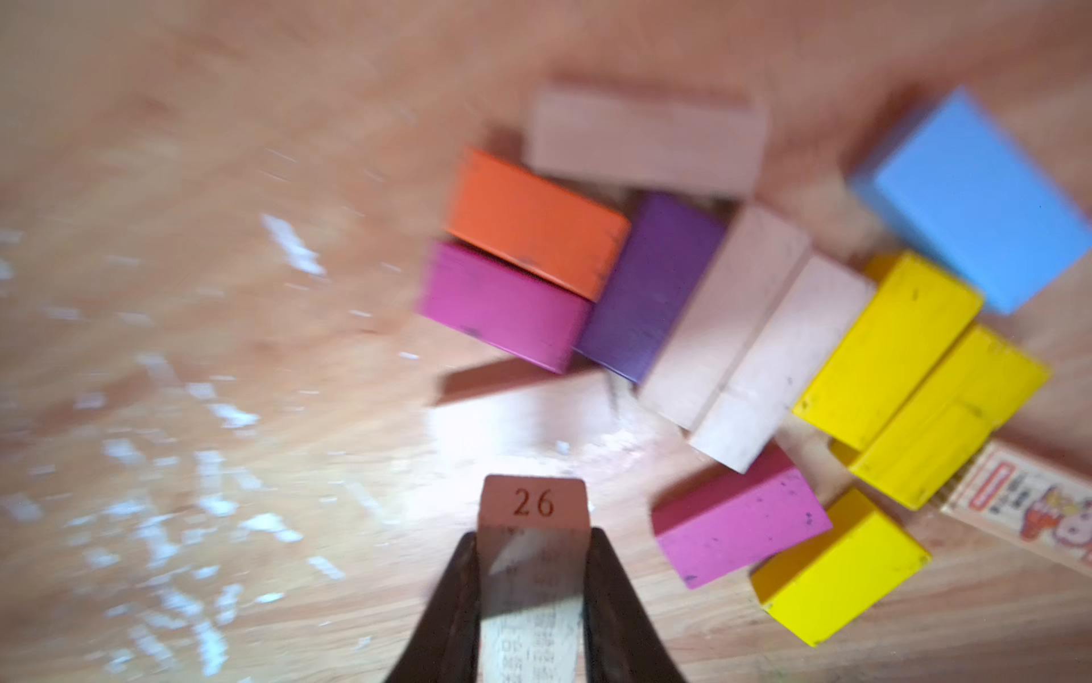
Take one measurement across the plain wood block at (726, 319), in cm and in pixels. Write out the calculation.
Actual size ≈ 2.6 cm
Opposite edges: (691, 299), (755, 336)
Apparent size = sqrt((755 - 691)^2 + (336 - 299)^2) = 74 px
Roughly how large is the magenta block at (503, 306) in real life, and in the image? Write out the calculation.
Actual size ≈ 6.0 cm
Opposite edges: (430, 275), (576, 338)
Apparent size = sqrt((576 - 430)^2 + (338 - 275)^2) = 159 px
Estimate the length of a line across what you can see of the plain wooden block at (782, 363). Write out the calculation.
Actual size ≈ 2.4 cm
Opposite edges: (752, 343), (810, 382)
Apparent size = sqrt((810 - 752)^2 + (382 - 343)^2) = 70 px
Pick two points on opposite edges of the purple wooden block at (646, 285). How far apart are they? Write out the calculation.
Actual size ≈ 2.8 cm
Opposite edges: (614, 269), (684, 305)
Apparent size = sqrt((684 - 614)^2 + (305 - 269)^2) = 79 px
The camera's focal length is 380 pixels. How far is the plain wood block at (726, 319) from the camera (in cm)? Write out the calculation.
Distance = focal length * actual size / apparent size = 380 * 2.6 / 74 = 13.4 cm
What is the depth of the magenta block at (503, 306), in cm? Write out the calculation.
Distance = focal length * actual size / apparent size = 380 * 6.0 / 159 = 14.3 cm
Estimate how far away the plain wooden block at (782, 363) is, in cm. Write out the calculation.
Distance = focal length * actual size / apparent size = 380 * 2.4 / 70 = 13.0 cm
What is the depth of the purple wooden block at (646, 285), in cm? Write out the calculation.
Distance = focal length * actual size / apparent size = 380 * 2.8 / 79 = 13.5 cm
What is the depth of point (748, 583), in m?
0.175
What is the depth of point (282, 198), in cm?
16.3
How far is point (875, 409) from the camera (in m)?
0.136
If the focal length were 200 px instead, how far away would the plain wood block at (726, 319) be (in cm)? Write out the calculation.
Distance = focal length * actual size / apparent size = 200 * 2.6 / 74 = 7.0 cm
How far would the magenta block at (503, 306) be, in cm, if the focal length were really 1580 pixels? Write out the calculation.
Distance = focal length * actual size / apparent size = 1580 * 6.0 / 159 = 59.6 cm
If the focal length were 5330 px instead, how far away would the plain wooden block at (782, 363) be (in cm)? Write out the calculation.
Distance = focal length * actual size / apparent size = 5330 * 2.4 / 70 = 182.7 cm
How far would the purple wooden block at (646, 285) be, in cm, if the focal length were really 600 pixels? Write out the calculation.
Distance = focal length * actual size / apparent size = 600 * 2.8 / 79 = 21.3 cm
